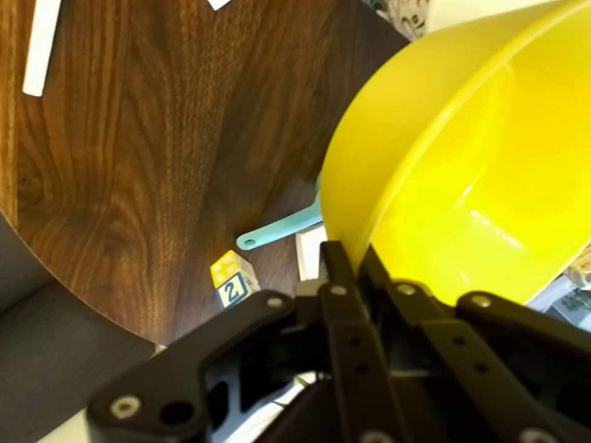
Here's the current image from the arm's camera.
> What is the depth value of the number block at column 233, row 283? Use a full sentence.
Looking through the camera, the number block at column 233, row 283 is about 40.1 cm away.
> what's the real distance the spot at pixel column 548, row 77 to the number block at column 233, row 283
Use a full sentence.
From the spot at pixel column 548, row 77 to the number block at column 233, row 283 it is 28.0 cm.
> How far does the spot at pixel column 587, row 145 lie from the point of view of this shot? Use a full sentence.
From the viewpoint of this photo, the spot at pixel column 587, row 145 is 23.0 cm away.
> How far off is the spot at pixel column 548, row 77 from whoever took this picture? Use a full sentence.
In camera coordinates, the spot at pixel column 548, row 77 has a depth of 21.7 cm.
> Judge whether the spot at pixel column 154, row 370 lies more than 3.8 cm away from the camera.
Yes.
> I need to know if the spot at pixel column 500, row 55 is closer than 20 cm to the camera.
Yes.
